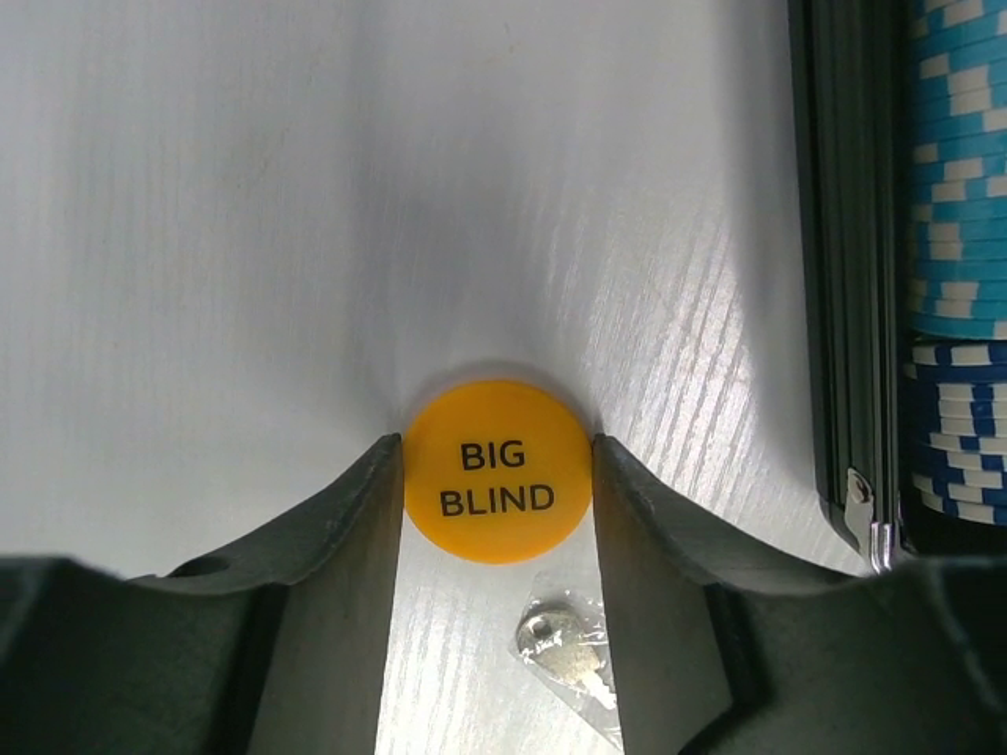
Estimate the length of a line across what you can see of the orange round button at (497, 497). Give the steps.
Physical span ≈ 4.6 cm
Edge pixels: (497, 381), (497, 562)
Span in the image = 562 - 381 = 181 px
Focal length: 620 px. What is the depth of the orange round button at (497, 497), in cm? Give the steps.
Distance = focal length * physical span / span in the image = 620 * 4.6 / 181 = 15.8 cm
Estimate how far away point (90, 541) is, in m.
0.157
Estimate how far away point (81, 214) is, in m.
0.134
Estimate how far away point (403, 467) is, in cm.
14.0
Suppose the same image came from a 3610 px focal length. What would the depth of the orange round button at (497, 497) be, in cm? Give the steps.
Distance = focal length * physical span / span in the image = 3610 * 4.6 / 181 = 91.7 cm
